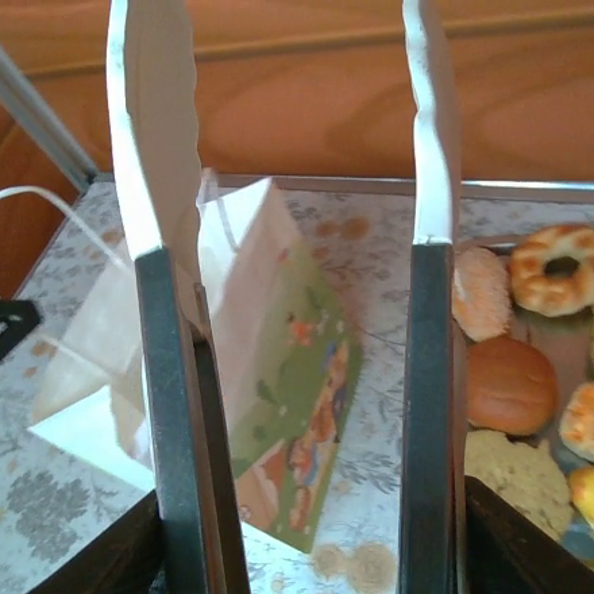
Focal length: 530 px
Operator: What distance along the pointing axis separates the jaws from the round bun near (512, 392)? Report lengths in inches. Roughly is fine. Spell it out.
Robot: Twelve inches
Operator: distance left right from fingers to the round bun near (512, 392)? Report lengths in inches. Roughly is fine. Spell it out.
Robot: Seven inches to the right
